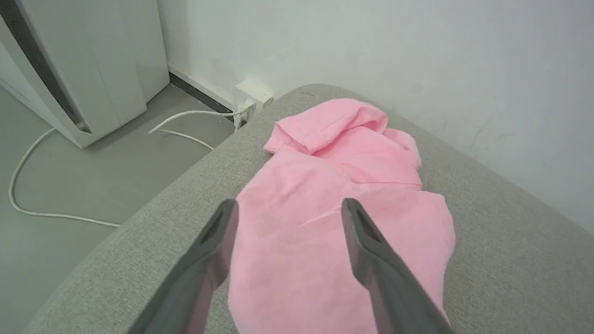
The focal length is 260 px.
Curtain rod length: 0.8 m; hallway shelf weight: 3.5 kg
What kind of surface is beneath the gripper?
A grey, rounded, fabric-like surface

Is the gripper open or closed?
The gripper is open, with a gap between its two fingers.

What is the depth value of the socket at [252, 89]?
around 27.6 inches

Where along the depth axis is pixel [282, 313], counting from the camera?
around 6.1 inches

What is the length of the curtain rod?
The curtain rod is 0.8 m long.

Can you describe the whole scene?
A piece of pink cloth lies loosely folded on a grey, rounded surface next to a pale wall, with two dark gripper fingers in front of it. To the left, white cables run near a grey floor, a white box-shaped fitting by the wall and a tall white object.

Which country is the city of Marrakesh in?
Marrakesh is in Morocco.

